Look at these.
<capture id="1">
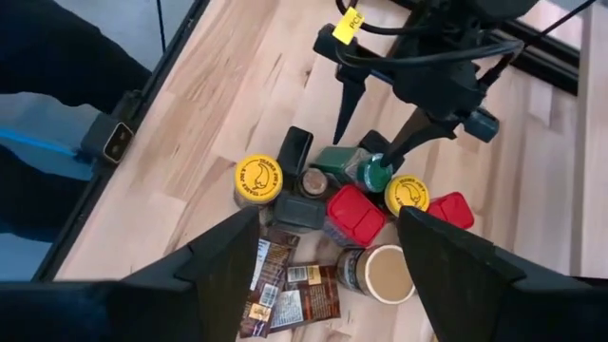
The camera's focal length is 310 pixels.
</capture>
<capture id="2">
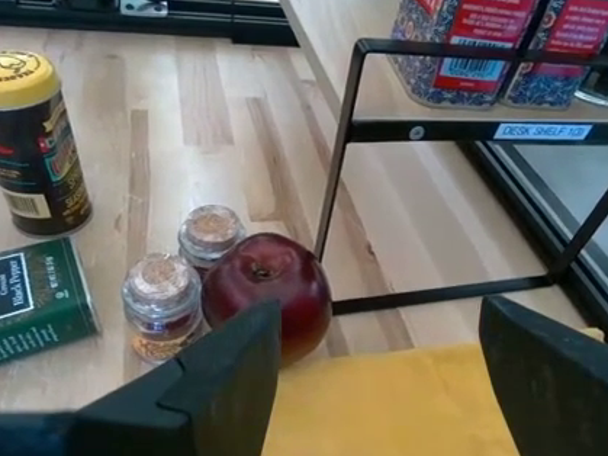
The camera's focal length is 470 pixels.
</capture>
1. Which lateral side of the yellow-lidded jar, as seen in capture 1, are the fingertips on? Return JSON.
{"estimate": "left"}
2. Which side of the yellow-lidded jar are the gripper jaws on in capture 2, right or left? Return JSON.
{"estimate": "right"}
